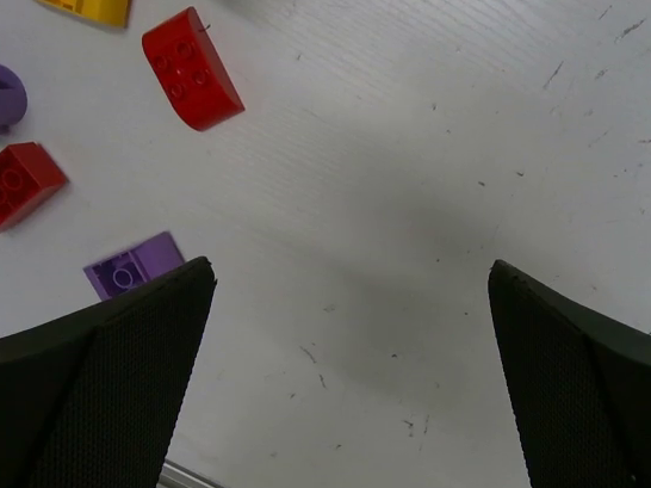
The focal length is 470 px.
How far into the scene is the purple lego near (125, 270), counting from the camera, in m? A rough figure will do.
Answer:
0.29 meters or so.
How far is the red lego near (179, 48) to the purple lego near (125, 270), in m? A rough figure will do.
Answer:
It comes to 0.14 meters.
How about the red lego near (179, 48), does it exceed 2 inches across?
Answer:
No
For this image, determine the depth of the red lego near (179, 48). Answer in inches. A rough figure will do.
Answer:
Looks like 10 inches.
